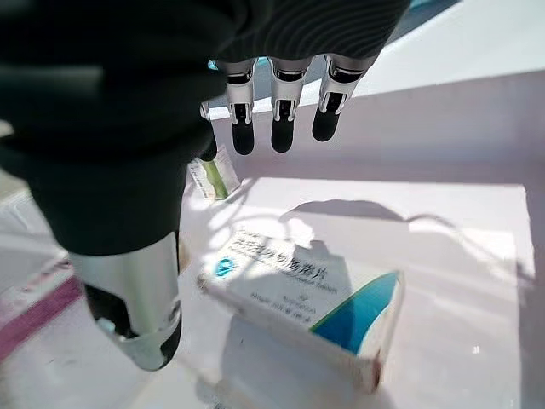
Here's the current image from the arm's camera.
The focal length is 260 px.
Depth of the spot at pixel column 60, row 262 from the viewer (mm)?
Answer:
roughly 273 millimeters
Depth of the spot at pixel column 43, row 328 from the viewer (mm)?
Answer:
roughly 228 millimeters
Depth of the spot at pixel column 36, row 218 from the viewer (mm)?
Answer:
roughly 278 millimeters
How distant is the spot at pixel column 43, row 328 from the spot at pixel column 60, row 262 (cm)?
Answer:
roughly 6.9 centimeters
